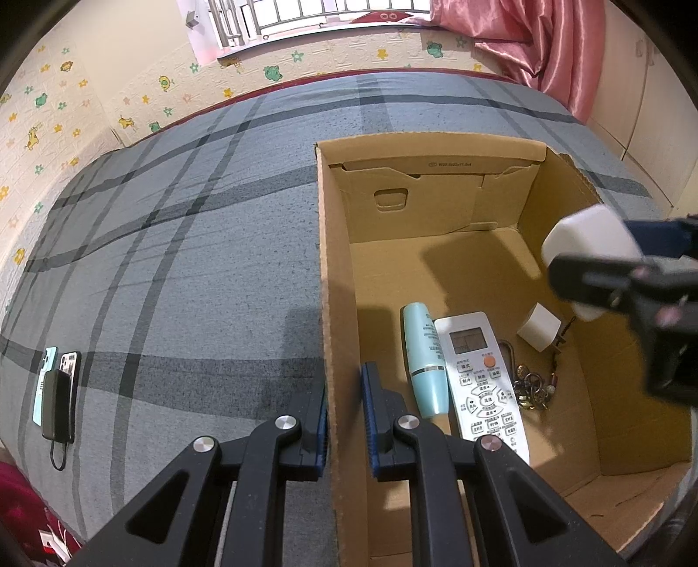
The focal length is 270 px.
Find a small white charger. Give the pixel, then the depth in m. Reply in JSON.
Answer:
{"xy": [540, 327], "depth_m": 0.174}

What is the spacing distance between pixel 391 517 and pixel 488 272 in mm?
229

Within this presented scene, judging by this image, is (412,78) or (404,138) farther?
(412,78)

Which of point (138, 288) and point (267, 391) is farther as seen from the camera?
point (138, 288)

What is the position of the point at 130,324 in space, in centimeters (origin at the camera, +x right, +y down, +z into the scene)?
(-28.0, 2.9, 27.0)

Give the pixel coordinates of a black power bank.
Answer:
(57, 388)

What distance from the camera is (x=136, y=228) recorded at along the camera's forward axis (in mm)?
388

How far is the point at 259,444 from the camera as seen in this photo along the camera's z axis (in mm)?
67

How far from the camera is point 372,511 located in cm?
14.8

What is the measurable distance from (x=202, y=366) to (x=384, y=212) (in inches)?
8.97

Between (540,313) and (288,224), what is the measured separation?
0.937ft

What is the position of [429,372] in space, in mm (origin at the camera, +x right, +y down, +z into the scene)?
(59, 48, 174)

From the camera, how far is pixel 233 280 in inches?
10.99

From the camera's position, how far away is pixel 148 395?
21.7 cm

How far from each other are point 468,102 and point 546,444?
2.216 feet

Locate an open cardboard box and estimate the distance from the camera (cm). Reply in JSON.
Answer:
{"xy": [432, 140], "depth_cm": 17.6}

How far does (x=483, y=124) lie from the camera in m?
0.399

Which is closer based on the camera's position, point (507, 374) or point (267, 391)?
point (507, 374)

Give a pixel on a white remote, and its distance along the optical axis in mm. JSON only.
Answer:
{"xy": [480, 375], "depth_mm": 171}

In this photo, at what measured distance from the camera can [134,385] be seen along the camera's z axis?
0.224 metres

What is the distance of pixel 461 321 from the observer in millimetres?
201

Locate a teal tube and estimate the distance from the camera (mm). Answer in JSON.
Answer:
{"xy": [425, 358], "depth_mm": 179}
